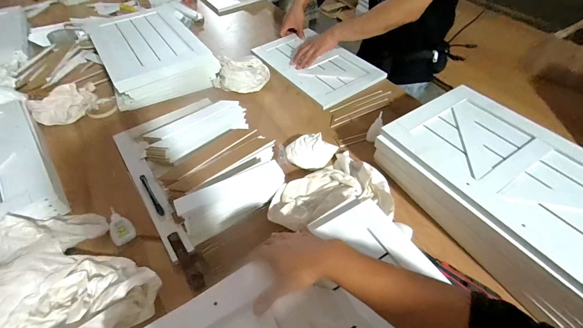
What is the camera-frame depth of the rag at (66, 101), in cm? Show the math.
Edge pixels: (32, 117), (95, 87)
True size across the line of sight ≈ 19.9 cm
Size in the image = √((95 − 32)² + (117 − 87)²) = 70 px
Focal length ≈ 270 px
Depth = focal length × true size ÷ size in the image = 270 × 19.9 ÷ 70 = 76.8 cm
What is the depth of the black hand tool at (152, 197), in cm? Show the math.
Edge pixels: (141, 174), (162, 216)
True size across the line of sight ≈ 10.1 cm
Size in the image = √((162 − 141)² + (216 − 174)²) = 47 px
Depth = focal length × true size ÷ size in the image = 270 × 10.1 ÷ 47 = 58.0 cm
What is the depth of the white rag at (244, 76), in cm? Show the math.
Edge pixels: (213, 80), (270, 78)
True size across the line of sight ≈ 18.7 cm
Size in the image = √((270 − 213)² + (80 − 78)²) = 57 px
Depth = focal length × true size ÷ size in the image = 270 × 18.7 ÷ 57 = 88.6 cm
